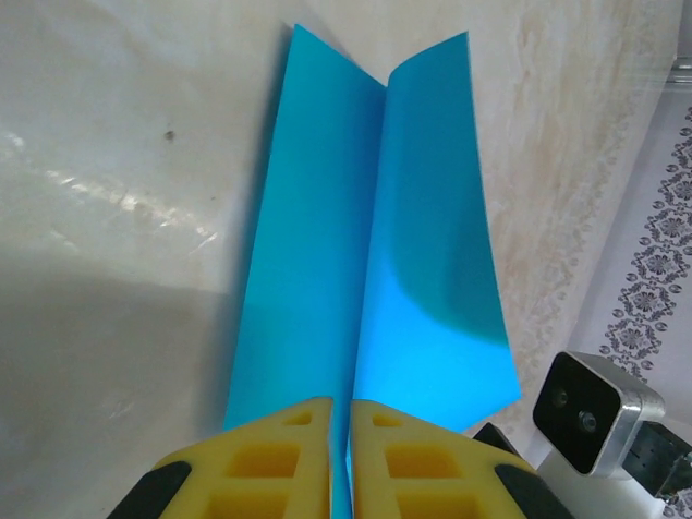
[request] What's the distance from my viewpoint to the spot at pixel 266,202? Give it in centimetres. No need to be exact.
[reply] 10cm
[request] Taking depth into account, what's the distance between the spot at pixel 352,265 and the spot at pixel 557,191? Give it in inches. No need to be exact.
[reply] 10in
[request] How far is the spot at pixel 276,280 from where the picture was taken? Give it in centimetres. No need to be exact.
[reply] 11cm
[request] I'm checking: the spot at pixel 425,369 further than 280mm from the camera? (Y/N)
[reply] N
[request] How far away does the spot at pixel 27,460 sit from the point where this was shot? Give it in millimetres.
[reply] 76mm
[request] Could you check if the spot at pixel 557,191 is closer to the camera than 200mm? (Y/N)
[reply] N
